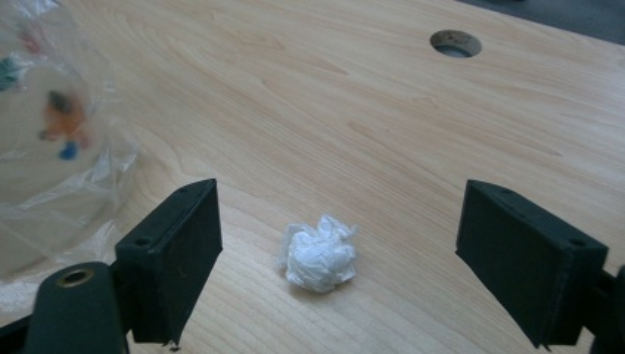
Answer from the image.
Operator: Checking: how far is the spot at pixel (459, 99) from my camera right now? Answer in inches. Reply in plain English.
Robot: Seen from the camera, the spot at pixel (459, 99) lies at a depth of 10.2 in.
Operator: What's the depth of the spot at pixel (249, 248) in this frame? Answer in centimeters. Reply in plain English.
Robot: The range from the camera to the spot at pixel (249, 248) is 19.0 cm.
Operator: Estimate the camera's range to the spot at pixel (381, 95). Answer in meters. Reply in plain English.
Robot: The range from the camera to the spot at pixel (381, 95) is 0.265 m.
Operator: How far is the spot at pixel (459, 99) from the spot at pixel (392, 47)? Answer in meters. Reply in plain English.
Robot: Taking depth into account, the spot at pixel (459, 99) and the spot at pixel (392, 47) are 0.086 m apart.
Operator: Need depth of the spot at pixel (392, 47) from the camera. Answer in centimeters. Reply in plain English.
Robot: The estimated depth of the spot at pixel (392, 47) from the camera is 30.5 cm.
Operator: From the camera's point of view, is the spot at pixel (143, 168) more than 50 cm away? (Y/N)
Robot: N
